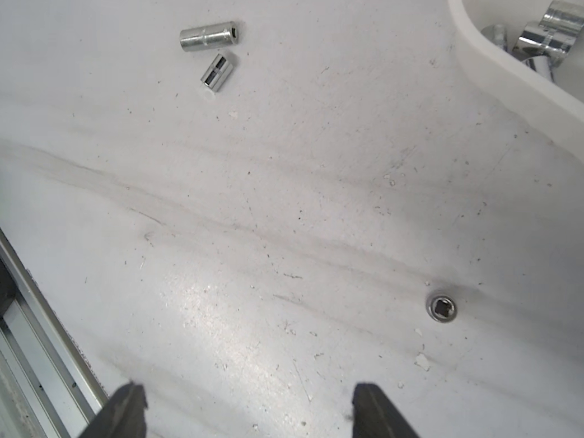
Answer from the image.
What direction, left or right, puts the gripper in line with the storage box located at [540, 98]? right
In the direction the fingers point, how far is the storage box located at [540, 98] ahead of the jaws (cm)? 11.2 centimetres
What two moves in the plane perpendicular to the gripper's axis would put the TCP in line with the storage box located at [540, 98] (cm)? right by 13.3 centimetres, up by 4.6 centimetres
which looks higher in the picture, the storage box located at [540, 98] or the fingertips the storage box located at [540, 98]
